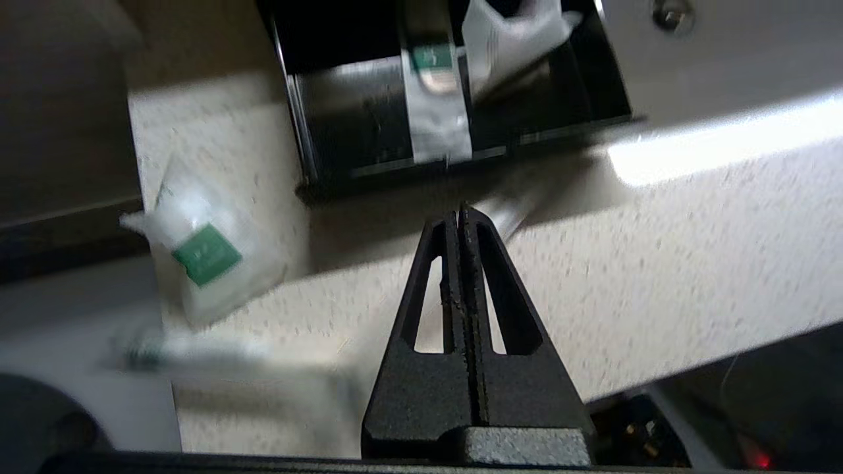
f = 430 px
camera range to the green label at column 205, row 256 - 9.5 in
